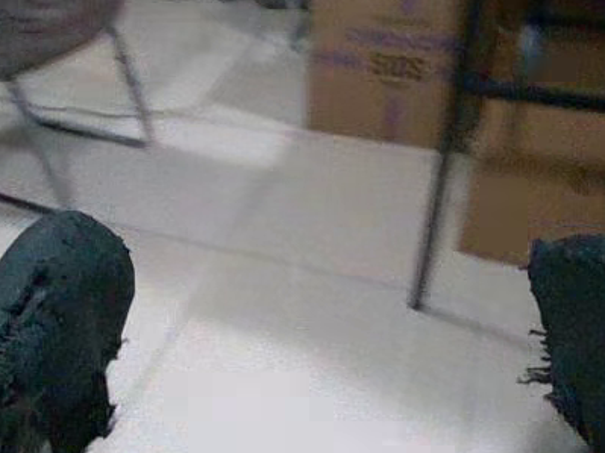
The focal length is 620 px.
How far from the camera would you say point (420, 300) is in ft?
3.876

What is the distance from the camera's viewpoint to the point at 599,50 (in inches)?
36.48

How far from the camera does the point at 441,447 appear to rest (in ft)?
3.189

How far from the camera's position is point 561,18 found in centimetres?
89.3

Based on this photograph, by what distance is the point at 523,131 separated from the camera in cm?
110.5

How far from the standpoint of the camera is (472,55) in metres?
0.910

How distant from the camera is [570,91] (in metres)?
0.900

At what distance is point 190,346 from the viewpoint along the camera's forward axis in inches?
43.80
